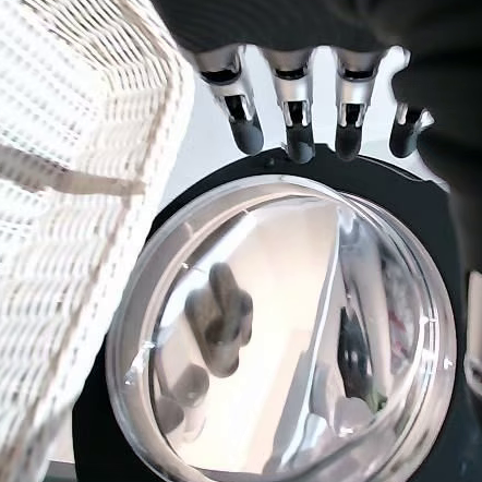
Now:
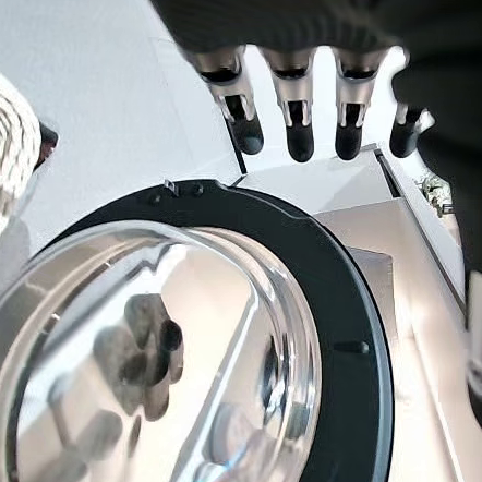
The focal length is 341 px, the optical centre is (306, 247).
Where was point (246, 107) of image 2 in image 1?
on the gripper
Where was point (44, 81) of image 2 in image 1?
hidden
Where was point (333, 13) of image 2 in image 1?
on the gripper
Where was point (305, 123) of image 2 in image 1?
on the gripper
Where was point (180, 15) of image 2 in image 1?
on the gripper
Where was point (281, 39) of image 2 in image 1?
on the gripper
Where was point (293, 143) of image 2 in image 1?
on the gripper
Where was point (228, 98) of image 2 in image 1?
on the gripper
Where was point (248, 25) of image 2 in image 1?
on the gripper
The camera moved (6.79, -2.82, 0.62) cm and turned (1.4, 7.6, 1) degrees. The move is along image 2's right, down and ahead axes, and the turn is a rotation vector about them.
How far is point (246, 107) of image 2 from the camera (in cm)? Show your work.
Same point in image 1: it moves with the camera, so can't triangulate
Depth by eye ≈ 15.1 cm
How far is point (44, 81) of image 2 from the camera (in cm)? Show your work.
Same point in image 1: hidden, so can't triangulate
Depth by eye ≈ 71.4 cm
